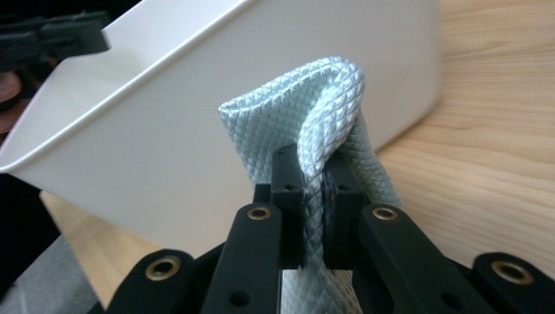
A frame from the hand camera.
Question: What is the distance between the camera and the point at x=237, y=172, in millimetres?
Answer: ~175 mm.

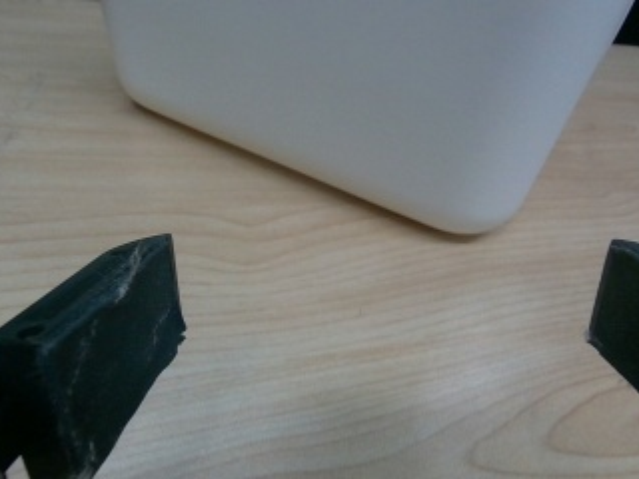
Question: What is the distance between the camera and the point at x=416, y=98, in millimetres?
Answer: ~167 mm.

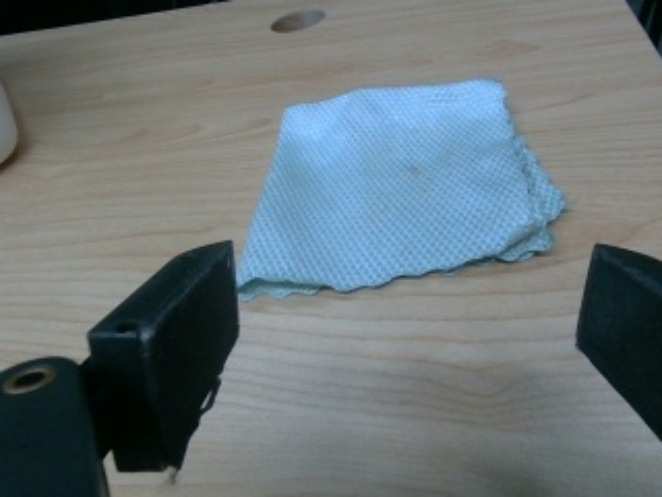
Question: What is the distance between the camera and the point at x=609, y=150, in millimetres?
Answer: ~196 mm.

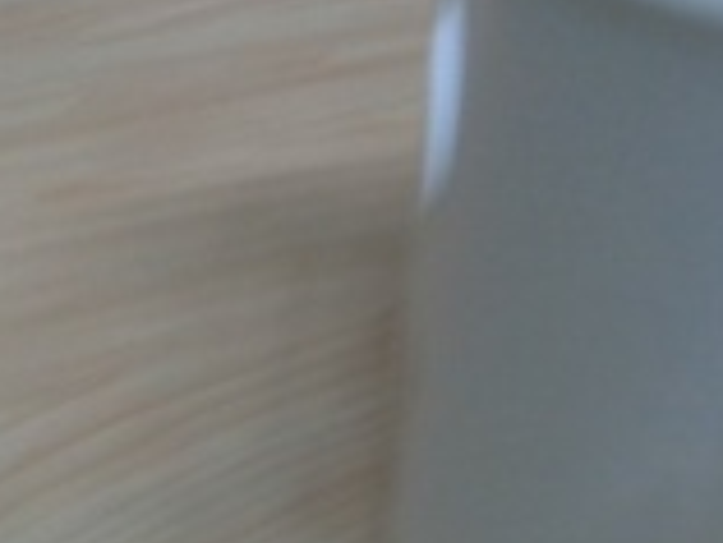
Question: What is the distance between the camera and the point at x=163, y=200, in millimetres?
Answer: ~330 mm.

